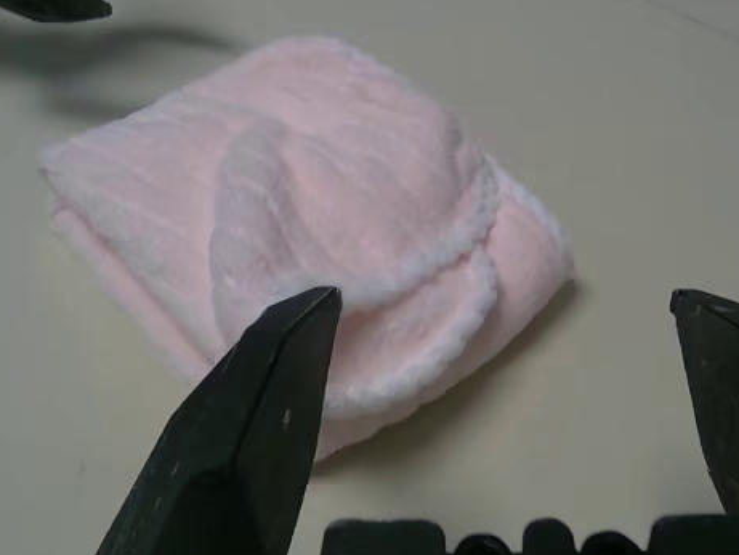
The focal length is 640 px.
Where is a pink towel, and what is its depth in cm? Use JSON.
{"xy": [302, 169], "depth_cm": 20.1}
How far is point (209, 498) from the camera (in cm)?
7.7
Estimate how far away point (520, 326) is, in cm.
20.6
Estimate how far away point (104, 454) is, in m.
0.171
